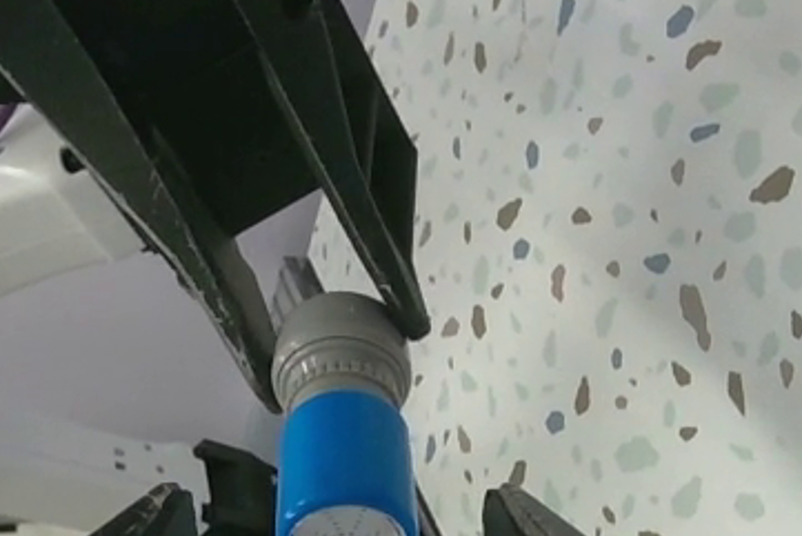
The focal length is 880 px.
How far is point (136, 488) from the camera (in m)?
0.540
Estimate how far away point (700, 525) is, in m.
0.360
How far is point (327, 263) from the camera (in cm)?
76.4
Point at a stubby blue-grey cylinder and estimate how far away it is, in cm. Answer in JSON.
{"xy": [345, 525], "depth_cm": 16.2}
